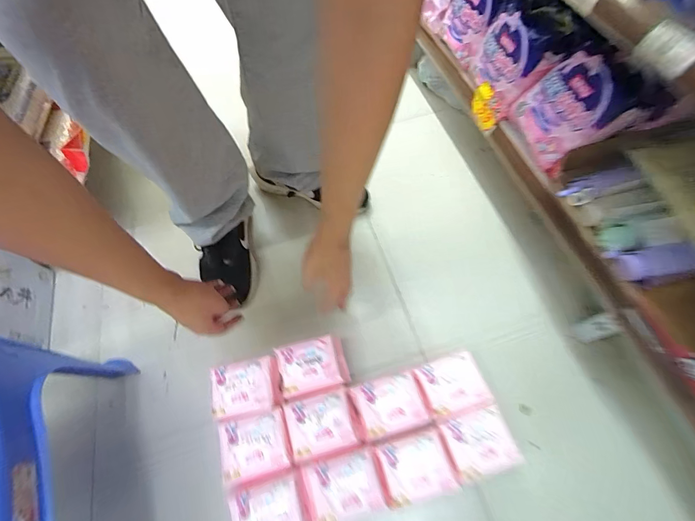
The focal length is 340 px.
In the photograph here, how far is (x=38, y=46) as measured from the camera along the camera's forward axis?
0.283 m

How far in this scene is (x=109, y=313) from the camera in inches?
27.26

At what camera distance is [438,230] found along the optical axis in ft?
2.602

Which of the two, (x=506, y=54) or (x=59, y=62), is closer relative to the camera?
(x=59, y=62)

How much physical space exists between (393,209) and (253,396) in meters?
0.510

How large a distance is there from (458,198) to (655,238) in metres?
0.400

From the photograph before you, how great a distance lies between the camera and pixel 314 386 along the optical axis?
1.777 ft

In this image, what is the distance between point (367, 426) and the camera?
51.5 centimetres

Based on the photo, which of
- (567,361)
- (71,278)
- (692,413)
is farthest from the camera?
(71,278)

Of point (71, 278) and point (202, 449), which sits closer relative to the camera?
point (202, 449)

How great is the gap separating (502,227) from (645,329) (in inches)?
13.48

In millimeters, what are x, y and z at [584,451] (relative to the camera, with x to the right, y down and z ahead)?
(395, 319, 561)

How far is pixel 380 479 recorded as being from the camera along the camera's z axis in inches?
19.09

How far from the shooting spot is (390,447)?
50.1cm

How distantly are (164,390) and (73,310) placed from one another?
272 mm

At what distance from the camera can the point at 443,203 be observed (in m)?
0.831

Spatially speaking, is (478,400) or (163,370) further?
(163,370)

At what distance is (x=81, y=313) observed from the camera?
688 mm

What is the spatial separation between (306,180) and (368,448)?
518mm

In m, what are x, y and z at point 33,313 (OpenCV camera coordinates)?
(-0.616, 0.105, 0.659)

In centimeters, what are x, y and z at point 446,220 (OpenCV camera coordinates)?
(23.7, -9.5, 80.8)

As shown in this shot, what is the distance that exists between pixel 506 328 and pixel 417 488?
1.171ft

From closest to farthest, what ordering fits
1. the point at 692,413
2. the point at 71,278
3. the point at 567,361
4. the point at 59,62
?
the point at 59,62 < the point at 692,413 < the point at 567,361 < the point at 71,278
